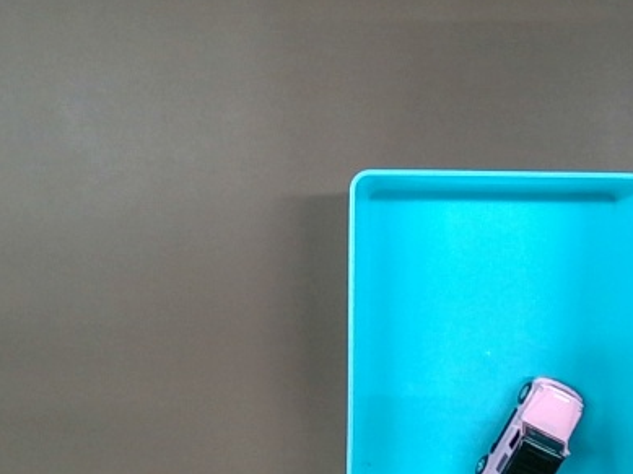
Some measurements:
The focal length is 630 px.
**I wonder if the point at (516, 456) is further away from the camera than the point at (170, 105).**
no

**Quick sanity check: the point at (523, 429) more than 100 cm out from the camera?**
no

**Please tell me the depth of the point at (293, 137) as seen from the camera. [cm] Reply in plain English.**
57.6 cm or so.

